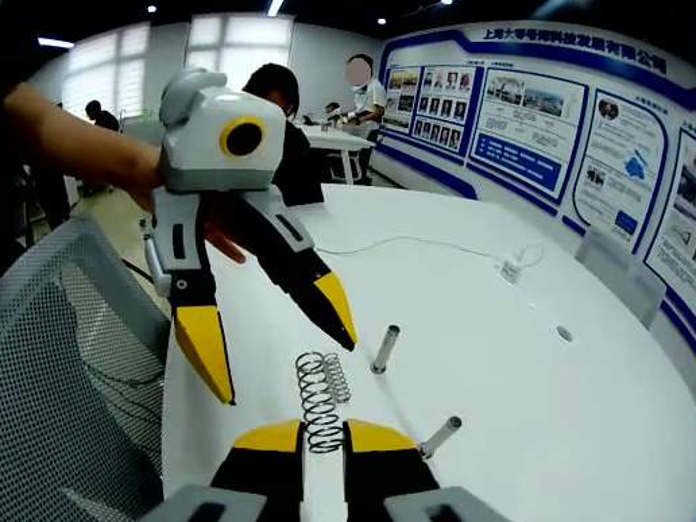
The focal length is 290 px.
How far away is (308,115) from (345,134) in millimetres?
1006

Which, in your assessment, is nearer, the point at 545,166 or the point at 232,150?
the point at 232,150

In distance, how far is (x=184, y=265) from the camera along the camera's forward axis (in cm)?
12.7

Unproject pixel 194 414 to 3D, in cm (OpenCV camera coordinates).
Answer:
(-13.0, 13.0, 19.2)

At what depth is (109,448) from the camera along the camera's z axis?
0.140 m

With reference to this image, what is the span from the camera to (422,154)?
11.268 feet

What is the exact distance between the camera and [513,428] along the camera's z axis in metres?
0.228

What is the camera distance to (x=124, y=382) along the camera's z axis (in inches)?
7.81

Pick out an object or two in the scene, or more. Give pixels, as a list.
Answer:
- mesh chair (51, 413)

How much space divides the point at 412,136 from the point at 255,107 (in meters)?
3.925

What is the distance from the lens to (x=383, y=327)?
1.111 feet

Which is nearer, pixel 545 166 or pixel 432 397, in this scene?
pixel 432 397

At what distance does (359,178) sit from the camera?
259.4 cm

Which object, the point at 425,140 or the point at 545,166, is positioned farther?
the point at 425,140

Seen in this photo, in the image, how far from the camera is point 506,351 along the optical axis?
13.19 inches

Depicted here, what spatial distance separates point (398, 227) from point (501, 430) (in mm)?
476

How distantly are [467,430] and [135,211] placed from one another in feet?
10.563

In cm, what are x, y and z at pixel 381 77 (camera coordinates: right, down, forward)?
(60.7, -309.8, 405.8)
